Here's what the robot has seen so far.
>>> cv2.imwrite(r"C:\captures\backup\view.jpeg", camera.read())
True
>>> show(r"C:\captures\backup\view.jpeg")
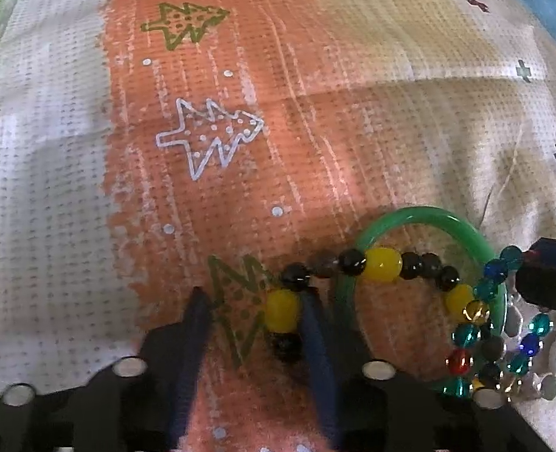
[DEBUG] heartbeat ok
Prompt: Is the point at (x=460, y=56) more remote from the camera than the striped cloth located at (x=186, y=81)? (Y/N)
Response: Y

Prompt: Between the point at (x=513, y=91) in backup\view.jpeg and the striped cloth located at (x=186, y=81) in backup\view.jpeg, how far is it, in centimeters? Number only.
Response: 17.8

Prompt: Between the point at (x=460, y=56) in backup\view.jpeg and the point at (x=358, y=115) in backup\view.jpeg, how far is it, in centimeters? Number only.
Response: 8.6

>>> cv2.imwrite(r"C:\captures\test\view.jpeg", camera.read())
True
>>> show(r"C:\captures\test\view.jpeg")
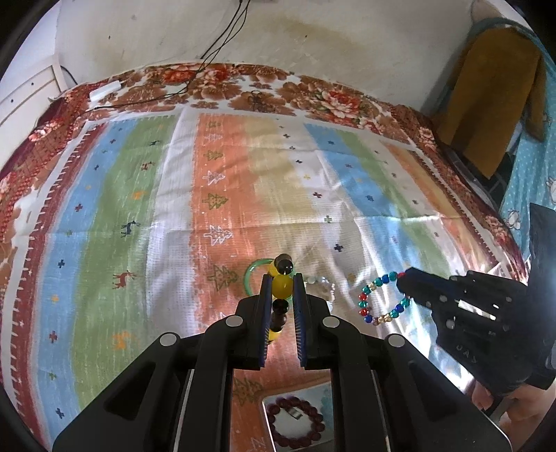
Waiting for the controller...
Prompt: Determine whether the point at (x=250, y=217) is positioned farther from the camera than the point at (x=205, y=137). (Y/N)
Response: N

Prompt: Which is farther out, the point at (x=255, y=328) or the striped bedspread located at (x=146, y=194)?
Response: striped bedspread located at (x=146, y=194)

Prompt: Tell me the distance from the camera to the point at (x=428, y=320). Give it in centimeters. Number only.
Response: 29.7

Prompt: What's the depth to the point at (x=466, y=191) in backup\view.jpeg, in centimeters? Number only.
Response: 14.8

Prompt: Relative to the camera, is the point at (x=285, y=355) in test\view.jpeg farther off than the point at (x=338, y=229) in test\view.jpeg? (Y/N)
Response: N

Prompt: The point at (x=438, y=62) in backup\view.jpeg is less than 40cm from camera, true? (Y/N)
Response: Y

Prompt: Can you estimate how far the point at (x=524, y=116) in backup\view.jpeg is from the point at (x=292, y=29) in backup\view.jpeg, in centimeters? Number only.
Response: 13.6

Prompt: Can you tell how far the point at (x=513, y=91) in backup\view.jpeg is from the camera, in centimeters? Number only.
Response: 17.4

